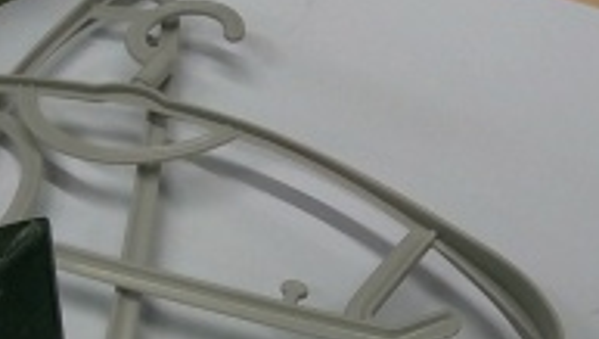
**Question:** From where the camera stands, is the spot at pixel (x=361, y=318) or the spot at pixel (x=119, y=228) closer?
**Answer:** The spot at pixel (x=361, y=318)

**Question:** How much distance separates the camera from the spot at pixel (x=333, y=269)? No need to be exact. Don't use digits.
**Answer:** Twenty-eight centimetres

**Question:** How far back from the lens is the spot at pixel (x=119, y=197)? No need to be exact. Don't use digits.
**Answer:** Thirty-one centimetres

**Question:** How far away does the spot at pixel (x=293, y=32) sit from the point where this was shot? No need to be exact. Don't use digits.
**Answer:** Forty-one centimetres

